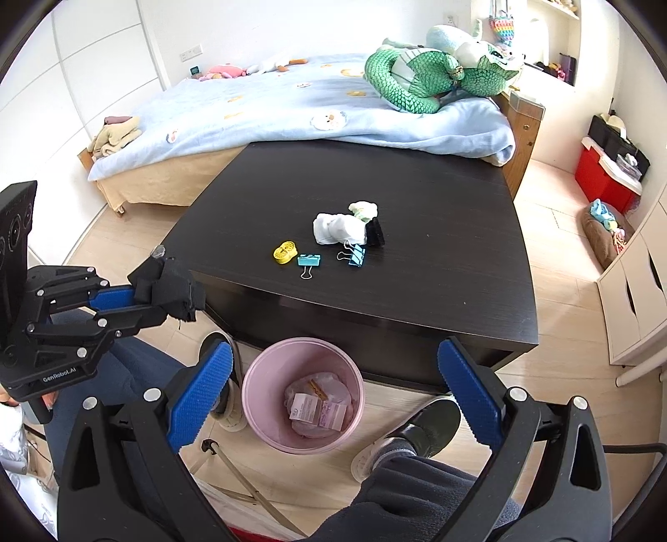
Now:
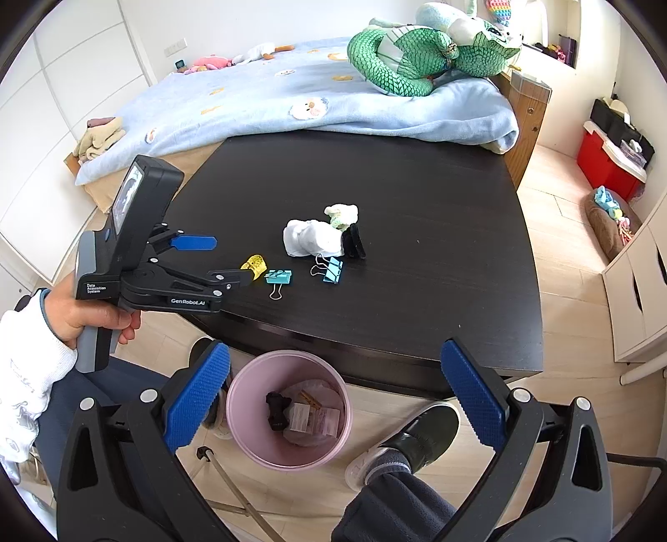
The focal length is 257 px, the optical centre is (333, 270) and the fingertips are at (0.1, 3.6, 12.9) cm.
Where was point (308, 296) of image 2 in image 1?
[336, 276]
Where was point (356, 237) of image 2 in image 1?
[378, 227]
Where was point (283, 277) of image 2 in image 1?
[313, 260]
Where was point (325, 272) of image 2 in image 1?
[351, 257]
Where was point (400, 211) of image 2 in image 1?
[413, 211]
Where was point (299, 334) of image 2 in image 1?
[329, 308]
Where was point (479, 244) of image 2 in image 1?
[480, 240]
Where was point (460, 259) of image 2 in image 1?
[465, 250]
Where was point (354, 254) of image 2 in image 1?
[376, 242]
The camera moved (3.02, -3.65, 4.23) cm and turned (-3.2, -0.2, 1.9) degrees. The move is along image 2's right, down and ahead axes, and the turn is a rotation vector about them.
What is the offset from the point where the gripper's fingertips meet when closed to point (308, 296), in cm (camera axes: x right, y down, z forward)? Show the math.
Match in image 1: (336, 276)
Lens distortion: small
Corrected for the turn = (336, 276) rotated by (3.2, 0.2, -1.9) degrees = (337, 262)
Parallax in y = 262 - 296 = -34 px
Pixels from centre = 262 - 270 = -8 px
Depth = (focal length * move down - pixels from centre * move ahead) / parallax = (257 * (-3.65) - (-8) * 4.23) / (-34) = (-938.05 - (-33.84)) / (-34) = -904.21 / (-34) = 26.6 cm
Right of the camera = (x - centre x) * depth / focal length = (308 - 333) * 26.6 / 257 = -2.6 cm
Down from the camera = (y - centre y) * depth / focal length = (296 - 270) * 26.6 / 257 = 2.7 cm
From the fingertips = (right, down, depth) - fingertips = (-2.6, 2.7, 26.6) - (0.1, 3.6, 12.9) = (-2.7, -0.9, 13.7) cm
Between the fingers? no
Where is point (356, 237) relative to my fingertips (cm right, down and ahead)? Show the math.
Match in image 1: (378, 227)
Lens distortion: small
Corrected for the turn = (378, 227) rotated by (3.2, 0.2, -1.9) degrees = (378, 211)
Parallax in y = 211 - 237 = -26 px
Pixels from centre = 211 - 270 = -59 px
Depth = (focal length * move down - pixels from centre * move ahead) / parallax = (257 * (-3.65) - (-59) * 4.23) / (-26) = (-938.05 - (-249.57)) / (-26) = -688.48 / (-26) = 26.5 cm
Right of the camera ≈ 2.5 cm
Down from the camera ≈ -3.5 cm
From the fingertips = (right, down, depth) - fingertips = (2.5, -3.5, 26.5) - (0.1, 3.6, 12.9) = (2.4, -7.1, 13.6) cm
Between the fingers? no
